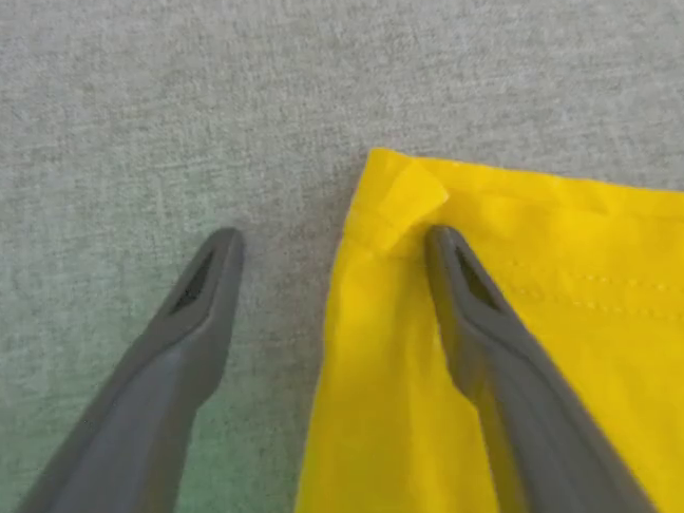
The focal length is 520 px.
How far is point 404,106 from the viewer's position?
0.12 m

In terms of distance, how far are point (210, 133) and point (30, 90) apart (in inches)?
1.69

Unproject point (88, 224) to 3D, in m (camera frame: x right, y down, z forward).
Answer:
(-0.055, -0.007, 0.109)

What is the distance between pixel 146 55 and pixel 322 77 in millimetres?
41

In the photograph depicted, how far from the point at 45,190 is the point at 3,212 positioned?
0.034 ft

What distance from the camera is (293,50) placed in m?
0.12

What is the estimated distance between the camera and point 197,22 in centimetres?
11.4

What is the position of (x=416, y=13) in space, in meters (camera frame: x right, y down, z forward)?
(0.018, -0.058, 0.118)

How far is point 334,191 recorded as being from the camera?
0.11 meters

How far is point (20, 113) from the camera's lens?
0.361 feet

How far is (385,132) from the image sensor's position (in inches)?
4.55

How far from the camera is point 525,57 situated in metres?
0.12

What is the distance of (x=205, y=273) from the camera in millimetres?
95

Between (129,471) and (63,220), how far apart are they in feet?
0.21

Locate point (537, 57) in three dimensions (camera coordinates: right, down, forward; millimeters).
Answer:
(46, -47, 118)

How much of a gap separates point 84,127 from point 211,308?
56 mm

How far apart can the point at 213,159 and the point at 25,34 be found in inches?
2.13

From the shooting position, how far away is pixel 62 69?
0.11 metres
